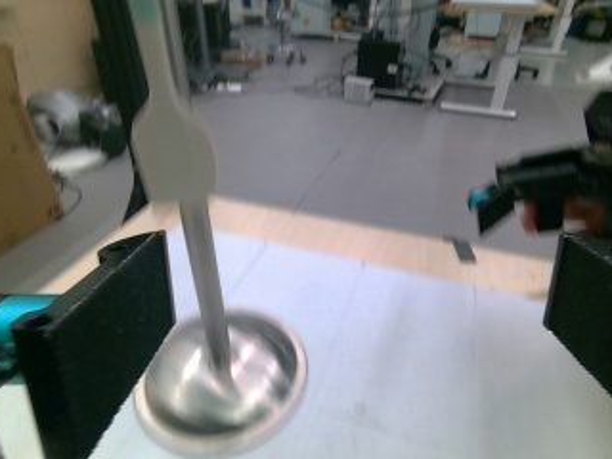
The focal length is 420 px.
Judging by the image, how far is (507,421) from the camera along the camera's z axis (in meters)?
0.331

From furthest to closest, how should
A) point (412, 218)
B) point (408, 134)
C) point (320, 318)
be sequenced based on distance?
point (408, 134) > point (412, 218) > point (320, 318)

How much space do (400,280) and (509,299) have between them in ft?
0.391

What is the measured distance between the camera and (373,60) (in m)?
3.009

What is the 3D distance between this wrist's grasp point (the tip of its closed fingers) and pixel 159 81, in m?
0.166

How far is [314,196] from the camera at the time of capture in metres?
1.908

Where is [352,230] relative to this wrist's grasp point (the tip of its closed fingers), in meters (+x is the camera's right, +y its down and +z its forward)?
(0.053, -0.006, 0.464)

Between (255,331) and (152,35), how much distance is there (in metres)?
0.274

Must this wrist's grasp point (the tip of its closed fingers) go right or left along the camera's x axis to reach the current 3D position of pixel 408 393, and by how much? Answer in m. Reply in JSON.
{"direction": "right", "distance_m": 0.075}

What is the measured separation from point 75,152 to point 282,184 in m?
1.135

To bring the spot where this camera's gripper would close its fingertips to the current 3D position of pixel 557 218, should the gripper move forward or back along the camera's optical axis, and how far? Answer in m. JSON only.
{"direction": "forward", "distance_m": 0.174}

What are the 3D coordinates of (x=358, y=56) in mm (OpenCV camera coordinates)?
(389, -1269, 3027)

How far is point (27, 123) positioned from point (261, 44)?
309.1cm

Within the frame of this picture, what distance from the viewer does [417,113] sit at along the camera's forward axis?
9.410ft

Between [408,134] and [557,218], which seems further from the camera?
[408,134]

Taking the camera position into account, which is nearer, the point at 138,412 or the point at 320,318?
the point at 138,412

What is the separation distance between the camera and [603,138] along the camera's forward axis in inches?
10.44

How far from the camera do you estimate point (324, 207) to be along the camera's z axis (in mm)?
1822

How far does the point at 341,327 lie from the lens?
41.5 cm

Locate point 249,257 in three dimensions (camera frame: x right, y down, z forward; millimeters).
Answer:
(-68, 34, 509)

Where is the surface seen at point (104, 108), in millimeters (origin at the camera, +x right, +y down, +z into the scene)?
(-1171, -707, 2437)

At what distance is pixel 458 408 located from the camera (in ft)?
1.116

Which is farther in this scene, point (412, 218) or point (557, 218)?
point (412, 218)

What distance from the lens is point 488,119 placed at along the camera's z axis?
109.37 inches

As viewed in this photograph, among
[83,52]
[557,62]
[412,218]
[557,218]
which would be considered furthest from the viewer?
[557,62]

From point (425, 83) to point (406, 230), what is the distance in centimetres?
208.4

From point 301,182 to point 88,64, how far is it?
1994 mm
